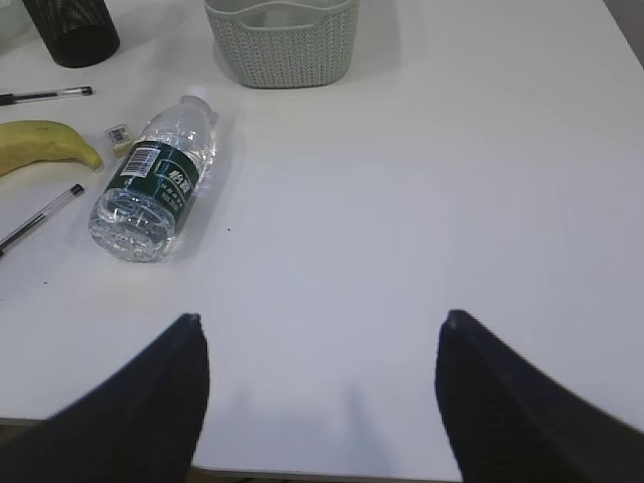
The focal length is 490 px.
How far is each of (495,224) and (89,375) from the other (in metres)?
0.33

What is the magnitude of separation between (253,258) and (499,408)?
32.5 centimetres

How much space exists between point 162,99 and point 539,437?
20.90 inches

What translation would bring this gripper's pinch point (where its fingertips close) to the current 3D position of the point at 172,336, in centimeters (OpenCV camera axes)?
(-3.0, -0.2, -1.9)

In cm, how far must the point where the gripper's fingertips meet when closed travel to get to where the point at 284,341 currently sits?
24.0

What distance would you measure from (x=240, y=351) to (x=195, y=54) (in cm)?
38.0

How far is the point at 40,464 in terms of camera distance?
6.3 centimetres

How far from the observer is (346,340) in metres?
0.35

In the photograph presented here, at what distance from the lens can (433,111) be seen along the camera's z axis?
495mm

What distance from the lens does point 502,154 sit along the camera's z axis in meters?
0.45

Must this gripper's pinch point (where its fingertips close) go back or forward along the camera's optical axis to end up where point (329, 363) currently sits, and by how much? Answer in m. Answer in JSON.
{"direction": "forward", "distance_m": 0.219}

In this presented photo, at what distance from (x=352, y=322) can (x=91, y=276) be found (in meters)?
0.21

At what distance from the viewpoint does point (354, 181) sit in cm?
44.2

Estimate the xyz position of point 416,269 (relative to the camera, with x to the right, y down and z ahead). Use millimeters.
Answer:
(71, 37, 382)

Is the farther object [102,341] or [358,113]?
[358,113]

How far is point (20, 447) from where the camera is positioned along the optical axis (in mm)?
68

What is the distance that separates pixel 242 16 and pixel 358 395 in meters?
0.34

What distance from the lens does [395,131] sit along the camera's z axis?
48.0 cm

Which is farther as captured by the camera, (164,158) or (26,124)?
(26,124)

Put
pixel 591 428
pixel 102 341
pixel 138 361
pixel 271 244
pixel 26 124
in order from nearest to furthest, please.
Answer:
pixel 591 428 → pixel 138 361 → pixel 102 341 → pixel 271 244 → pixel 26 124

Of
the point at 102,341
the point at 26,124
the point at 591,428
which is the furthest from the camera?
the point at 26,124

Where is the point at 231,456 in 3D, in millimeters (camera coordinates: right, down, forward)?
(-57, 146, 309)

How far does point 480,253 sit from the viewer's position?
387 mm

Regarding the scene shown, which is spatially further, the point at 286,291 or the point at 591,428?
the point at 286,291

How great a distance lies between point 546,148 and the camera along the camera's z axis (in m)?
0.45

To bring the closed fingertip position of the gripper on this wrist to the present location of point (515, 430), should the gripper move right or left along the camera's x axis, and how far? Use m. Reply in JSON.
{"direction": "right", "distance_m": 0.031}

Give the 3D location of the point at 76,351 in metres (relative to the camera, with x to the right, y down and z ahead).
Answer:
(-0.177, 0.093, 0.357)
